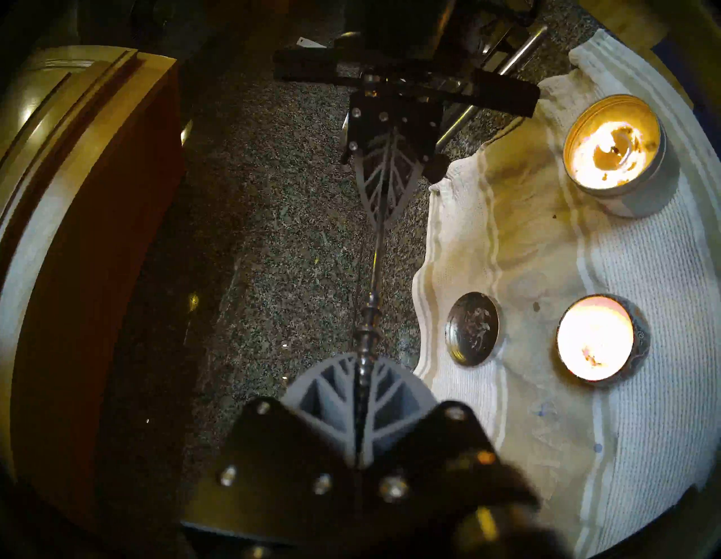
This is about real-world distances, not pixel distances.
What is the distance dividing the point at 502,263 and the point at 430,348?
0.481 ft

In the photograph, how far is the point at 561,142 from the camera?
24.3cm

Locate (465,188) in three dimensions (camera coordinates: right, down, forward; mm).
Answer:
(147, -128, 370)

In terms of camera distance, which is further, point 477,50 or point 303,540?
point 477,50

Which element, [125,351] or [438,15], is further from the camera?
[125,351]

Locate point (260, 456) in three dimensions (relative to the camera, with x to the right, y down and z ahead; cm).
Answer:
(-2.3, 4.2, 6.0)

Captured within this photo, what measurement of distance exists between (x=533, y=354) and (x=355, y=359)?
199mm

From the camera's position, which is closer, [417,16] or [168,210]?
[417,16]

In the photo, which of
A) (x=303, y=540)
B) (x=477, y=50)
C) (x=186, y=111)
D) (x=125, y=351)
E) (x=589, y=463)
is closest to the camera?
(x=303, y=540)

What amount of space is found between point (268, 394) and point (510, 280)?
0.461 m

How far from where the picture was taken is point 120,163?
1.007ft

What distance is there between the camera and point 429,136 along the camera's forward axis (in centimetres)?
15.2

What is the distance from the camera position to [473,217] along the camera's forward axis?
0.347 metres

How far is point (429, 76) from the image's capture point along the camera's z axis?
122mm

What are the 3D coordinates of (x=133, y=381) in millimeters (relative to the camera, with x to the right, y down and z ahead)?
(-393, 177, 416)

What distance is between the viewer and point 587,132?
179mm

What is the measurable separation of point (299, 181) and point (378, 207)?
0.584 m

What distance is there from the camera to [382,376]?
0.317 feet

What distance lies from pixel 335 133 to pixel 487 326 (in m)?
0.760

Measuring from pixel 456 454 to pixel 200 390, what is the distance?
0.530 m

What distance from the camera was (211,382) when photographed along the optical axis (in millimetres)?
474

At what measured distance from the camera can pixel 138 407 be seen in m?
0.406

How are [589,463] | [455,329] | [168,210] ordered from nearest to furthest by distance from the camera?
[589,463] → [455,329] → [168,210]
